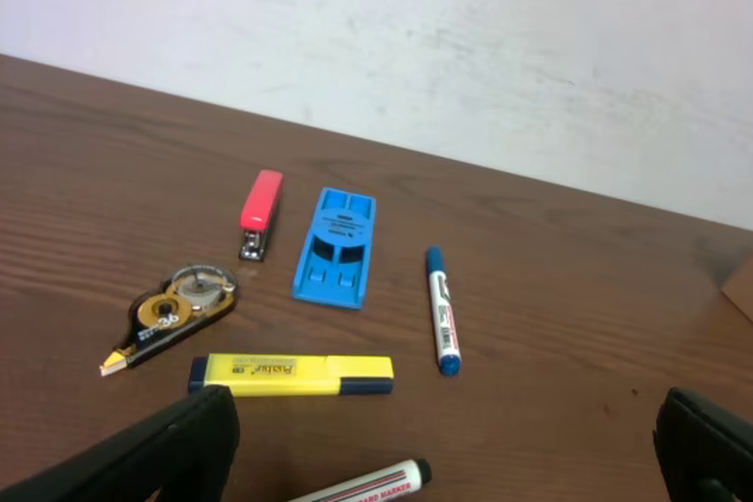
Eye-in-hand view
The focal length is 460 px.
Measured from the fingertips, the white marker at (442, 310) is 25.6 centimetres away.
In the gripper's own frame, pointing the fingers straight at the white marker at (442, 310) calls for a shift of 0.1 centimetres to the left and 12.4 centimetres down.
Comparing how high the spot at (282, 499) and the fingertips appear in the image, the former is lower.
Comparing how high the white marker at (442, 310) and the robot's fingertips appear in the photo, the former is higher.
